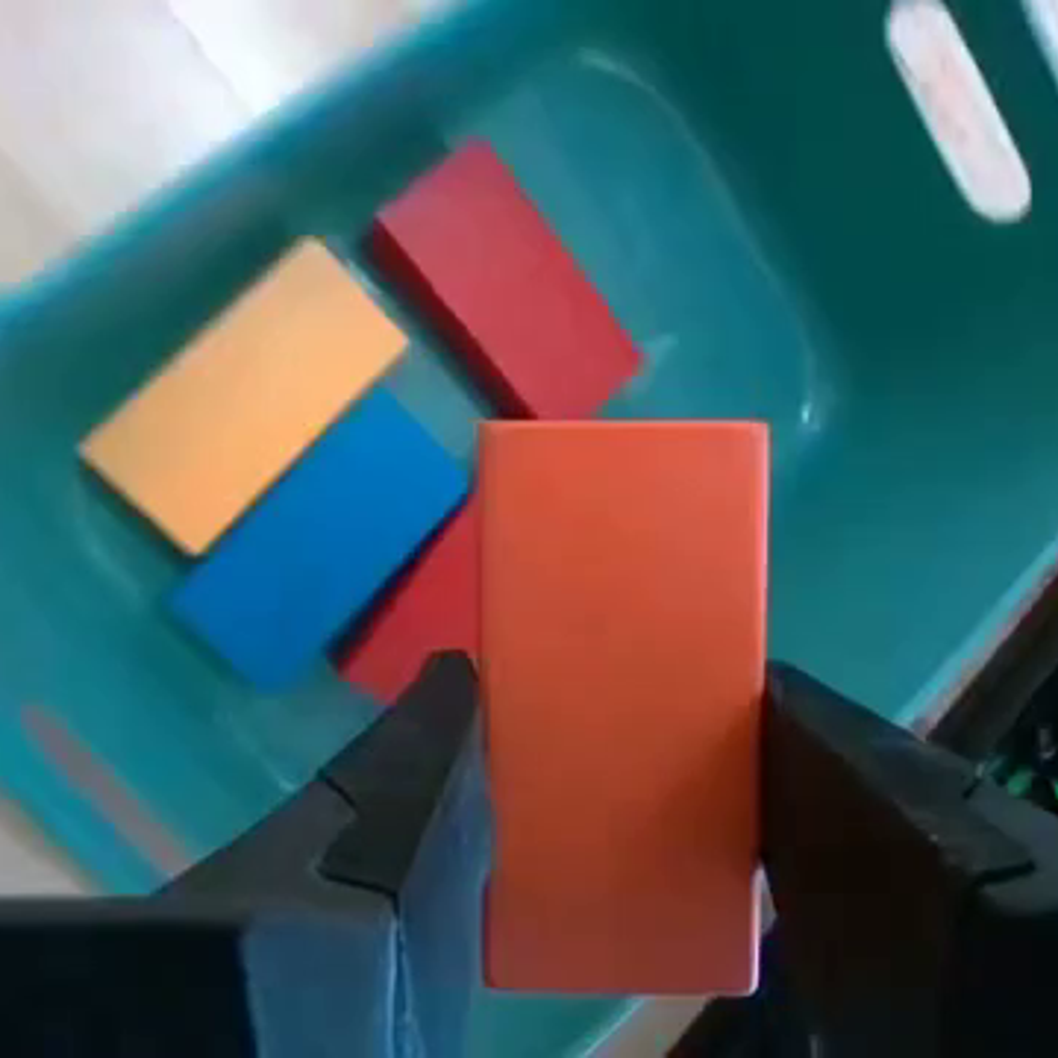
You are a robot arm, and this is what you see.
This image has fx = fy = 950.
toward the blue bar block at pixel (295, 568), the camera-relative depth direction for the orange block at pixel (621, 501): farther
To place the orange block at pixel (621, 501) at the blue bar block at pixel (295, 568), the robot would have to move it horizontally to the left in the image.
